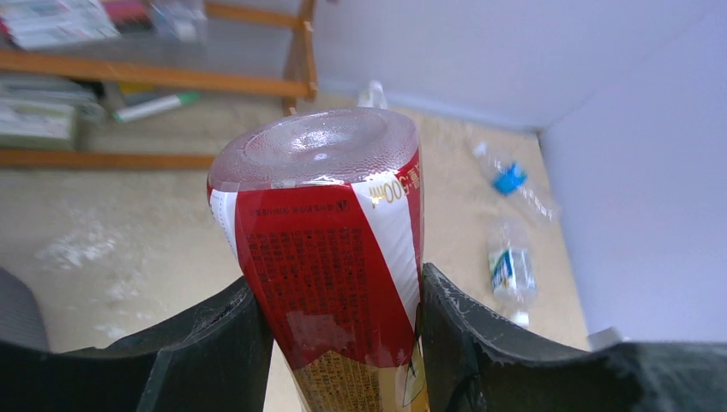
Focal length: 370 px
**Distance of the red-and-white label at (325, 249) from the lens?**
9.3 centimeters.

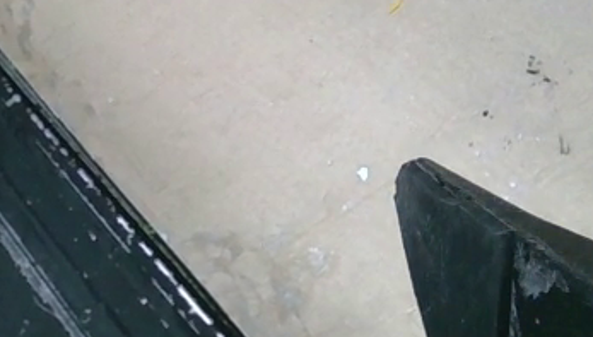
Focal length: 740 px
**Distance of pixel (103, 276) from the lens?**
39.5 centimeters.

